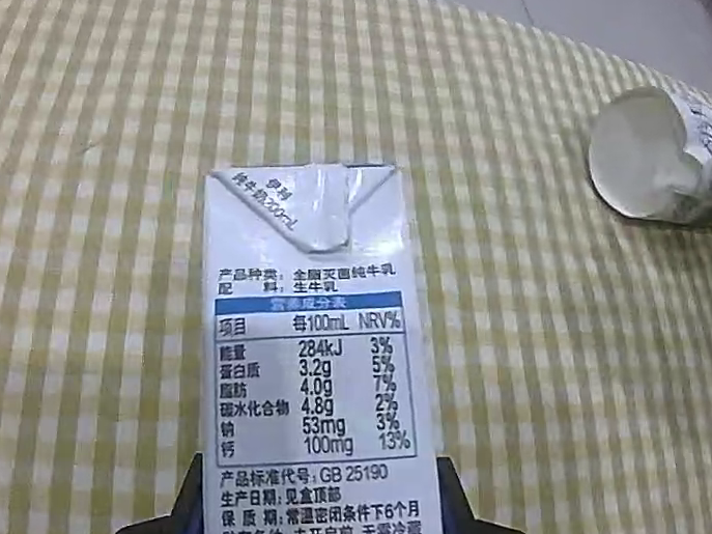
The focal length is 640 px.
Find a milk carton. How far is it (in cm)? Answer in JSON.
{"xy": [316, 451], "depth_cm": 10.3}
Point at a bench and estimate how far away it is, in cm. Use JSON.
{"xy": [74, 202], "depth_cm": 16.9}
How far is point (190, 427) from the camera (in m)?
0.152
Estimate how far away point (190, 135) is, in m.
0.189
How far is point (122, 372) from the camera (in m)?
0.153
